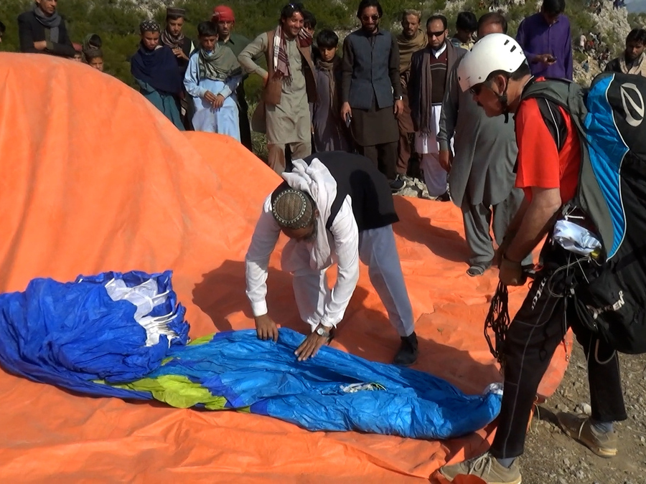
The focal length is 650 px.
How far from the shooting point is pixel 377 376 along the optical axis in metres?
3.07

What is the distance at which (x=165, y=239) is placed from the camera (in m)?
4.11

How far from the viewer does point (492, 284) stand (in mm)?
4265

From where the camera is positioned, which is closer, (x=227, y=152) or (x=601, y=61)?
(x=227, y=152)

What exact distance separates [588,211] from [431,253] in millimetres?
2589

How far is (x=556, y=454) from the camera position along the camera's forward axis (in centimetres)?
275

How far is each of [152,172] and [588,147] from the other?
3.00 m

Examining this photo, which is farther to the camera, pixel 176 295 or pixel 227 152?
pixel 227 152

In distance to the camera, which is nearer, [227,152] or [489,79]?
[489,79]

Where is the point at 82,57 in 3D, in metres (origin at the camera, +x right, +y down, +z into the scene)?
(-2.41, -1.86, 6.72)

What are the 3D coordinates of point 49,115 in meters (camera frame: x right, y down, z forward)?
(-1.63, -0.76, 4.01)

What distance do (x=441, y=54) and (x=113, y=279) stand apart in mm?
3414

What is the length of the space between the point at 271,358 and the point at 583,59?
16621mm

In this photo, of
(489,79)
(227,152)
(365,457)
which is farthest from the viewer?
(227,152)

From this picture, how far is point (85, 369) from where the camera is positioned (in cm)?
290

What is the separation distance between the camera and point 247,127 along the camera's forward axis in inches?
246

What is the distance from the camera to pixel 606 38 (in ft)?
60.7

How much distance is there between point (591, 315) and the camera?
2.22 meters

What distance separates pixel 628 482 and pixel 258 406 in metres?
1.58

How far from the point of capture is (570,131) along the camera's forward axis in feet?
6.79

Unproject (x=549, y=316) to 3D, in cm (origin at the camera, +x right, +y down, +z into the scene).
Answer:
(81, 27, 228)

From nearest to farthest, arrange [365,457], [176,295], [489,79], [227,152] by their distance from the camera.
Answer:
1. [489,79]
2. [365,457]
3. [176,295]
4. [227,152]

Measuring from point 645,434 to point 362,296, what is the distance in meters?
1.69
